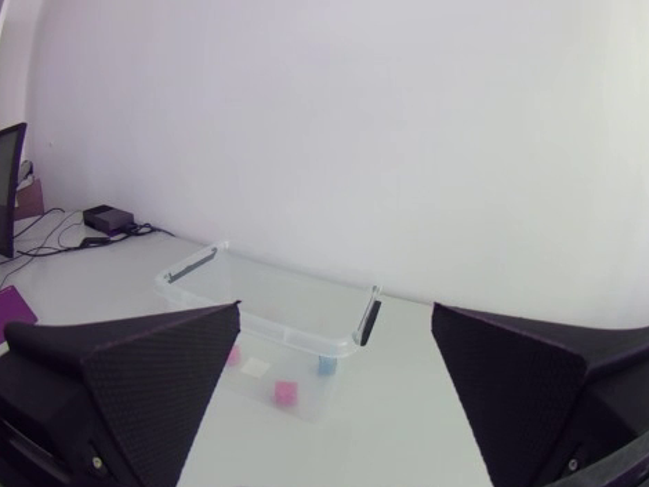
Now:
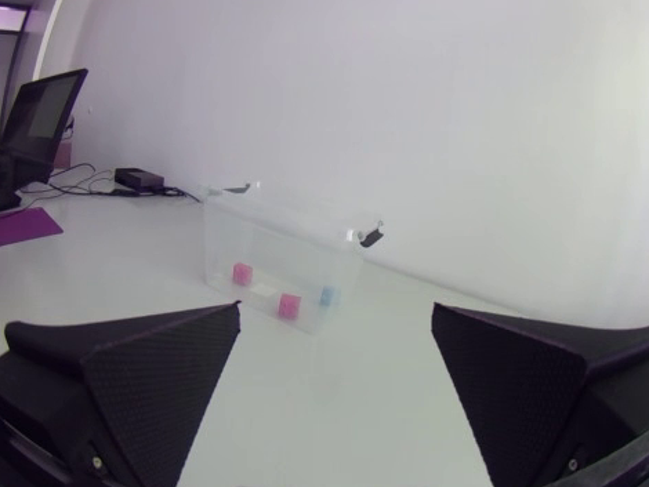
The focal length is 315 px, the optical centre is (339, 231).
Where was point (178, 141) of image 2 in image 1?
[141, 172]
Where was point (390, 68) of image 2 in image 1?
[363, 68]
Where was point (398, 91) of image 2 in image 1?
[376, 96]
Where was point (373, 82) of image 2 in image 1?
[345, 87]
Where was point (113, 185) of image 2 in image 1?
[83, 232]
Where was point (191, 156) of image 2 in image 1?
[157, 187]
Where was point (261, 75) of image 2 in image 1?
[216, 90]
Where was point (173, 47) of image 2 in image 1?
[120, 67]
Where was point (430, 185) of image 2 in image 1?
[423, 204]
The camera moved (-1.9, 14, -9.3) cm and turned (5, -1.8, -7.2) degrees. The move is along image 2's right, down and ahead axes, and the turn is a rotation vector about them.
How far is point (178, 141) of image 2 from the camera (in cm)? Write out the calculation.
Same point in image 1: (141, 172)
Lens distortion: too large to triangulate
Depth by eye ≈ 108.3 cm
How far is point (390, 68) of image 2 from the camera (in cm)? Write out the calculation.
Same point in image 1: (363, 68)
Lens distortion: too large to triangulate
Depth by eye ≈ 74.9 cm
